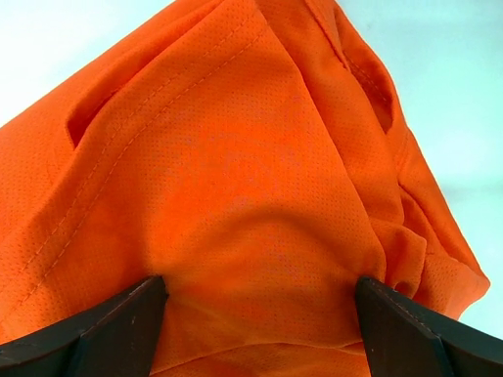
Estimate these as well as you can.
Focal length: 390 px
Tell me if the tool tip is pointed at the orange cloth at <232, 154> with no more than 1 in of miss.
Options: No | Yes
No
